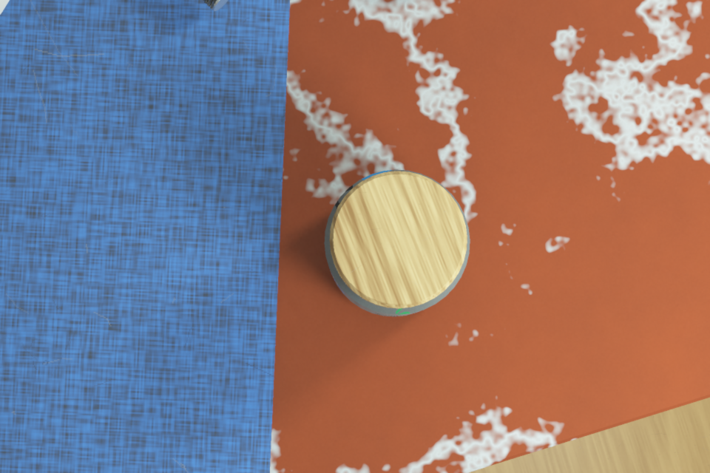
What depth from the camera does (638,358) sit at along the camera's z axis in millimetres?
745

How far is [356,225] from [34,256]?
219mm

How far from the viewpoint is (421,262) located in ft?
2.137

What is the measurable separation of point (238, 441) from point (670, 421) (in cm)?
88.5

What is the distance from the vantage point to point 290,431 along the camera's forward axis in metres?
0.741

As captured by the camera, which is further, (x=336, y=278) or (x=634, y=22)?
(x=634, y=22)

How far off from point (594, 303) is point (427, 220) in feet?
0.495

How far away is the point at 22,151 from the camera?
75.4cm

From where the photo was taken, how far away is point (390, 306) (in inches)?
25.63

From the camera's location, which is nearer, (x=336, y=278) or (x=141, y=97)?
(x=336, y=278)

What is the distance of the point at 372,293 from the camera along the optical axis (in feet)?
2.133

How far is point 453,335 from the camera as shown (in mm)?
746

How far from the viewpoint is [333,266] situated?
66.9 cm

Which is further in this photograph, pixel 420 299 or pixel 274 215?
pixel 274 215

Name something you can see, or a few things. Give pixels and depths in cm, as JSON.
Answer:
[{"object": "jar", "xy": [396, 242], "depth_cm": 65.2}]

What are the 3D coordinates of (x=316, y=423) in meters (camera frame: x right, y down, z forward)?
(-0.023, 0.113, 0.741)

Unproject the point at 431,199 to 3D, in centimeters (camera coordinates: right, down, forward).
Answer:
(4.1, -1.9, 65.4)

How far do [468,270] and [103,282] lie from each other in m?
0.222
